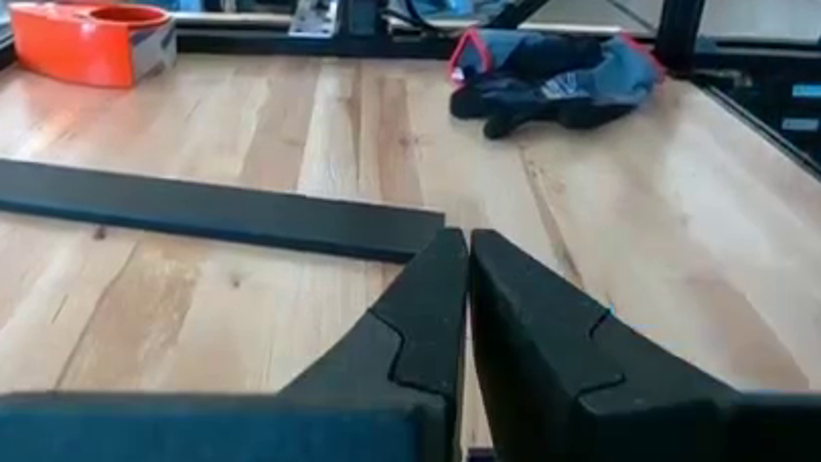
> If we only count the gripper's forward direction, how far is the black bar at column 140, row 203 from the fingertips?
29.6 cm.
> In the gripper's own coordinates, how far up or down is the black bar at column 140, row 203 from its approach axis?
Down by 12.9 cm.
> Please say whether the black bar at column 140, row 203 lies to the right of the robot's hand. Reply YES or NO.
NO.
